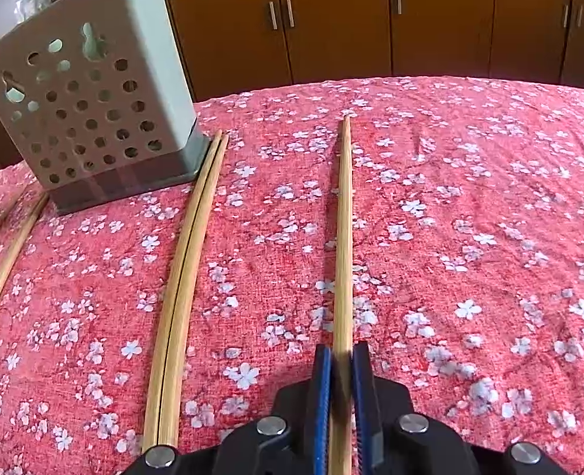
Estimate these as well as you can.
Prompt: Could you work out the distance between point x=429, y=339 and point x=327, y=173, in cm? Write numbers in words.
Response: twelve centimetres

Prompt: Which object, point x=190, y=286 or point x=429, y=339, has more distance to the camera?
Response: point x=190, y=286

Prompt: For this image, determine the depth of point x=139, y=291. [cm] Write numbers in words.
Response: seventeen centimetres

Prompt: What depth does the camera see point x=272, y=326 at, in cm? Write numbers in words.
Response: fourteen centimetres

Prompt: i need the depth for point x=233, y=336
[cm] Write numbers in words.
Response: fifteen centimetres

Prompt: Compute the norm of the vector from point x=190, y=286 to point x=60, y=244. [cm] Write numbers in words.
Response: thirteen centimetres

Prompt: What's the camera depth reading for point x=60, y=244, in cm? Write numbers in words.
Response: twenty-two centimetres

